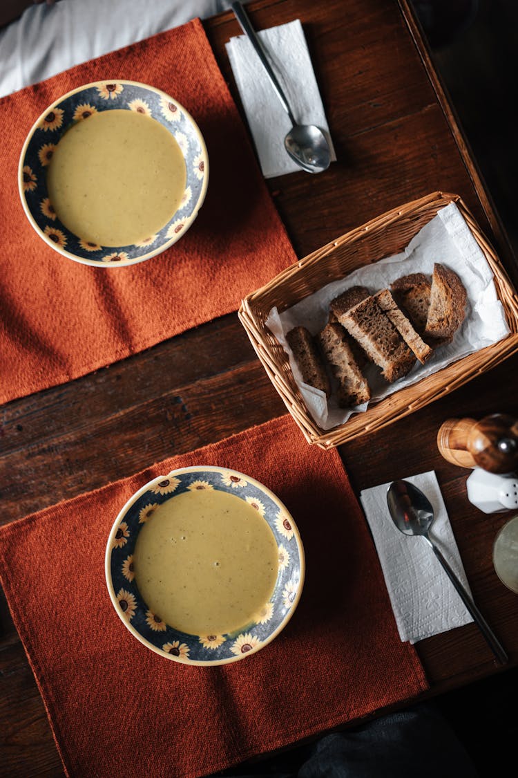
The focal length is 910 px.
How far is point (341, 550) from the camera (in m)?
0.936
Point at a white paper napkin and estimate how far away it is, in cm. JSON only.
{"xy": [418, 566], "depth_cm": 93.3}
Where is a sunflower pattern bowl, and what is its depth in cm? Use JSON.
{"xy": [155, 622], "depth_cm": 90.5}
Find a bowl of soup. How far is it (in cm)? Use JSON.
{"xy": [204, 566], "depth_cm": 91.2}
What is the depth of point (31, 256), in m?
0.963
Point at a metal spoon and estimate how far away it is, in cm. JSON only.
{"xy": [419, 524], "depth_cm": 92.5}
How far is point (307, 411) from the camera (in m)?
0.891
